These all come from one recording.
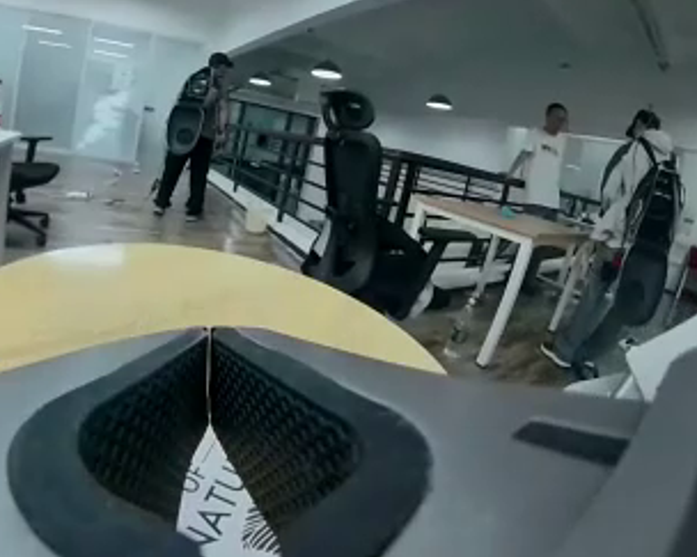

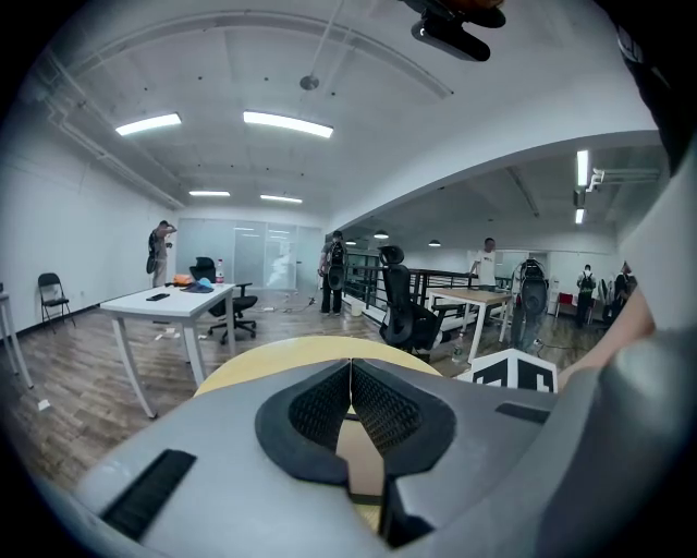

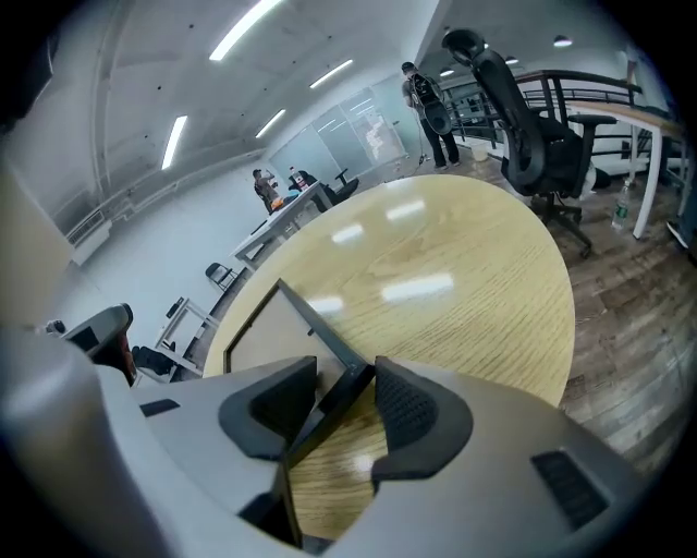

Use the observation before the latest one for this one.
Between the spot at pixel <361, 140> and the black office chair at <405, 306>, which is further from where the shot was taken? the spot at pixel <361, 140>
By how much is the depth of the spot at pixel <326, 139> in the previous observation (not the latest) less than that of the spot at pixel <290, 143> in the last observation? 1.61 meters
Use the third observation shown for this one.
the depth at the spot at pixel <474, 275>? approximately 0.12 meters
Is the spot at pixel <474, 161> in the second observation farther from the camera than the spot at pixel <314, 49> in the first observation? no
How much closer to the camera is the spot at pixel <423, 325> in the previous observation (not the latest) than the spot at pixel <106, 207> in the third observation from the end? 1.34 meters
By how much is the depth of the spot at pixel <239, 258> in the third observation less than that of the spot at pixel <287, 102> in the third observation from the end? 4.41 meters
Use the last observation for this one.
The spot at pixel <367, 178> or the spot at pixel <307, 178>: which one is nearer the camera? the spot at pixel <307, 178>
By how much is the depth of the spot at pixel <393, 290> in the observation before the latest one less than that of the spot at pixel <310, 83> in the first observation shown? 4.18 meters
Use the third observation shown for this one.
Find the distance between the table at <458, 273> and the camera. approximately 0.13 meters
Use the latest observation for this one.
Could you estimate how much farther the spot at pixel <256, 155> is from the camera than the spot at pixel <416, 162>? approximately 1.55 meters
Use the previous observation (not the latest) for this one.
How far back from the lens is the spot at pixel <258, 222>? approximately 5.01 meters
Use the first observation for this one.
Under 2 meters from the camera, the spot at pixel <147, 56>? no
